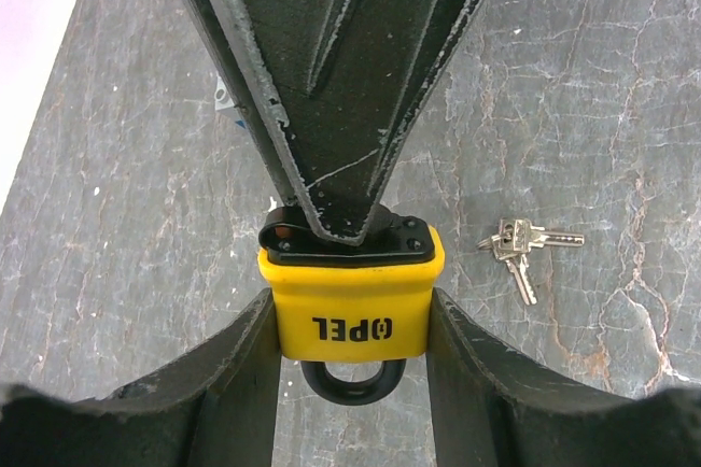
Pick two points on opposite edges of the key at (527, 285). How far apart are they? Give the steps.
True size ~ 2.5 cm
Endpoints: (514, 257), (535, 302)
Apparent size = sqrt((535 - 514)**2 + (302 - 257)**2) = 50 px
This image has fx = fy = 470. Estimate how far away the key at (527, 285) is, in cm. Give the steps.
Distance from the camera = focal length * true size / apparent size = 470 * 2.5 / 50 = 23.5 cm
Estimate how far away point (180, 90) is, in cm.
38.6
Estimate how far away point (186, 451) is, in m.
0.06
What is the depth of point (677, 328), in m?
0.20
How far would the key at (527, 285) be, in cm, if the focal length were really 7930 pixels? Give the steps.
Distance from the camera = focal length * true size / apparent size = 7930 * 2.5 / 50 = 396.5 cm
